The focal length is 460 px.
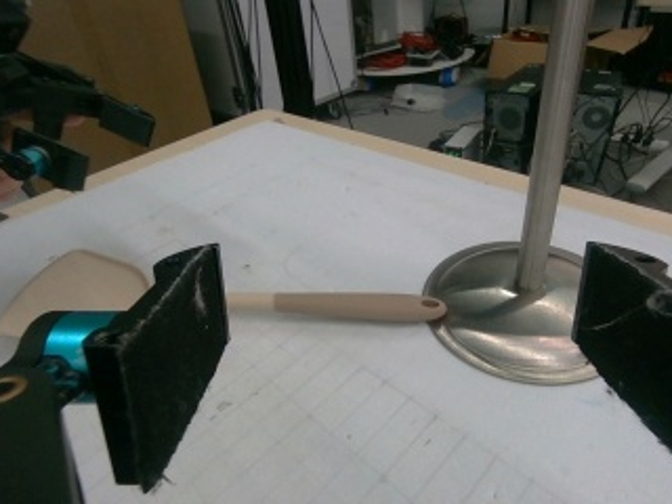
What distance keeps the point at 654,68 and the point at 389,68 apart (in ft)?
4.72

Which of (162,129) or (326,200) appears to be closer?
(326,200)

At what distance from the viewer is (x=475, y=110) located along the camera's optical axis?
249.3cm

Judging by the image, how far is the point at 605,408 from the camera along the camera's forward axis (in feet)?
0.83

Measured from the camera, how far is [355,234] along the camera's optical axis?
1.412ft

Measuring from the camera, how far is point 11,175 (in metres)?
0.25

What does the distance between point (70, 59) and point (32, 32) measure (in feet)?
0.43

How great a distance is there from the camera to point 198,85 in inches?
78.46

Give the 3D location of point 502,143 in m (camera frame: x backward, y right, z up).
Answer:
(-1.694, 0.628, 0.407)

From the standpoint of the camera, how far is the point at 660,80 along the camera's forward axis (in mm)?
2259

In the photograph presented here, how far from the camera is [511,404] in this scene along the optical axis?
264 millimetres

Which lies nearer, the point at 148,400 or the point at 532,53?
the point at 148,400

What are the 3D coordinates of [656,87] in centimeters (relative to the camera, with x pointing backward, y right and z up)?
(-229.0, 166.1, 85.6)

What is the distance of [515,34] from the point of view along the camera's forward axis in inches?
95.89

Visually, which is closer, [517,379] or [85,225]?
[517,379]

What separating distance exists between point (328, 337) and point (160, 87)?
189.1cm

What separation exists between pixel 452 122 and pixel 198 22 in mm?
1385

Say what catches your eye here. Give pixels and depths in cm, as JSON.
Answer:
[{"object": "spatula", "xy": [328, 307], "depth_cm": 32.8}]
